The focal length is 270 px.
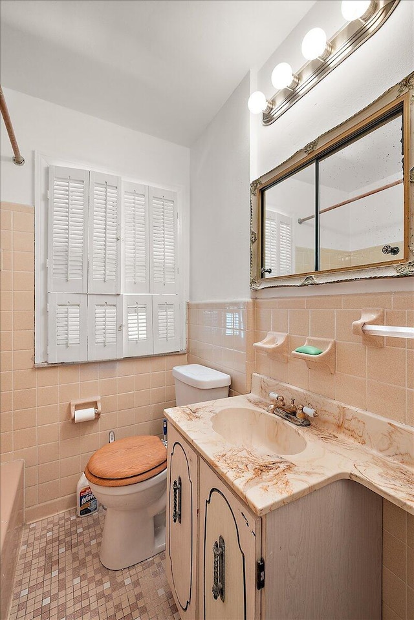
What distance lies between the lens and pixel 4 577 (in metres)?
1.00

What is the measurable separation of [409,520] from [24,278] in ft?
6.13

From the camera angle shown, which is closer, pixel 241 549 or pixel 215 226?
pixel 241 549

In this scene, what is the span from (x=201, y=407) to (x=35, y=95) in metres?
1.87

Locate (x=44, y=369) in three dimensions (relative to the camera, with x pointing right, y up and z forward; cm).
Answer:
(-92, -33, 154)

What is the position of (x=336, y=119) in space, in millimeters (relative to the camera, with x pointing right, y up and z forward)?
(465, 684, 984)

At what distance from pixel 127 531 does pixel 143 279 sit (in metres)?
1.34

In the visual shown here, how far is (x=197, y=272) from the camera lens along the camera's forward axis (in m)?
1.90

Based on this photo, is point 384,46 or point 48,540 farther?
point 48,540

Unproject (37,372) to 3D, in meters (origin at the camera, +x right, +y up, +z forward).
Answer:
(-0.94, -0.35, 1.53)

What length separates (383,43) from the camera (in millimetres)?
836

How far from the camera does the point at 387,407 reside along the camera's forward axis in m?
0.82

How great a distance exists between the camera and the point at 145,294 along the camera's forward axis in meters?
1.82

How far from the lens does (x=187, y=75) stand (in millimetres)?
1373

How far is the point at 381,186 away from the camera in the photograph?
2.81ft

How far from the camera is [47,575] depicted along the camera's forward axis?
1207mm

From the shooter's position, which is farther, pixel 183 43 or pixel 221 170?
pixel 221 170

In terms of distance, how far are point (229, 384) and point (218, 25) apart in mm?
1600

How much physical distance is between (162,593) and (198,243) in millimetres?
1801

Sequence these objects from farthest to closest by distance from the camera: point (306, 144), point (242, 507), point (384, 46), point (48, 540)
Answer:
point (48, 540) > point (306, 144) > point (384, 46) > point (242, 507)

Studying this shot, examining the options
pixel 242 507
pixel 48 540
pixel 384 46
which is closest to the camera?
pixel 242 507

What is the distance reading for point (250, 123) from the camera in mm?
1384

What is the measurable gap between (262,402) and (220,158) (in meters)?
1.40
